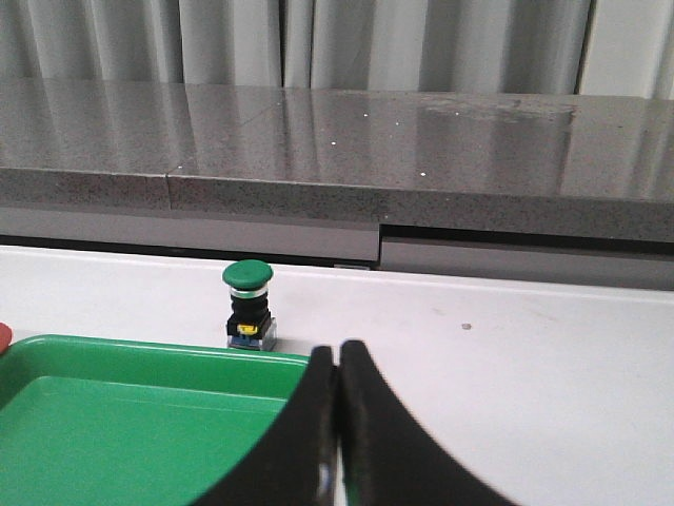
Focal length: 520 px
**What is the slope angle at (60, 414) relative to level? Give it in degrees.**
1°

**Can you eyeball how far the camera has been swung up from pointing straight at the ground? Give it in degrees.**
63°

